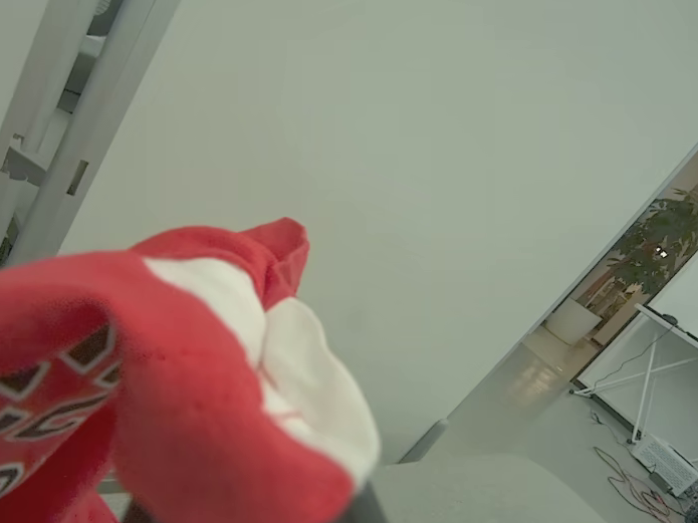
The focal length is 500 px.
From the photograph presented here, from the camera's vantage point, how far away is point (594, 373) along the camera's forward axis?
3610 millimetres

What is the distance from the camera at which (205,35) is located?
414 mm

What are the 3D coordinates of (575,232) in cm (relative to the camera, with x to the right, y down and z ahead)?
(40.8, -5.3, 101.1)

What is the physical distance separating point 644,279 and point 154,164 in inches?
171.72

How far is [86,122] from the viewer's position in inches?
15.50

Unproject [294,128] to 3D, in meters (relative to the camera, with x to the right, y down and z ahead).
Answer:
(-0.057, -0.140, 0.522)

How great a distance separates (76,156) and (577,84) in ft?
2.163

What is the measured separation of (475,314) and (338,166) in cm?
50.4

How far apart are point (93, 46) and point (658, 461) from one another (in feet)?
11.282

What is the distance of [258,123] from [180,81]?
9.5cm

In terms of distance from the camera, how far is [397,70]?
554mm

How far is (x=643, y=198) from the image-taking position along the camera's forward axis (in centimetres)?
108.3

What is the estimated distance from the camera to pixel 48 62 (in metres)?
0.350

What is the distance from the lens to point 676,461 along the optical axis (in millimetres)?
2916

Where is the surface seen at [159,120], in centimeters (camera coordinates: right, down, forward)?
(-17.3, -13.1, 43.0)

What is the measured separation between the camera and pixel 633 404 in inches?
132.49

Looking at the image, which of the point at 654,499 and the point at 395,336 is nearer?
the point at 395,336

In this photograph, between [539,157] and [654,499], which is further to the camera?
[654,499]

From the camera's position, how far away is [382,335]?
0.845 m

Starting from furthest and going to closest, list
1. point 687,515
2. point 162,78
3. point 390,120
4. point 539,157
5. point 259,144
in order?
point 687,515 > point 539,157 > point 390,120 > point 259,144 > point 162,78

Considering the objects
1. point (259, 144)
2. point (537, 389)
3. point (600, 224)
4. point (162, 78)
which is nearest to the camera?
point (162, 78)

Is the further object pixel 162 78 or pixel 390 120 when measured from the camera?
pixel 390 120

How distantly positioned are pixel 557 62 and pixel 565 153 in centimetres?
17.4
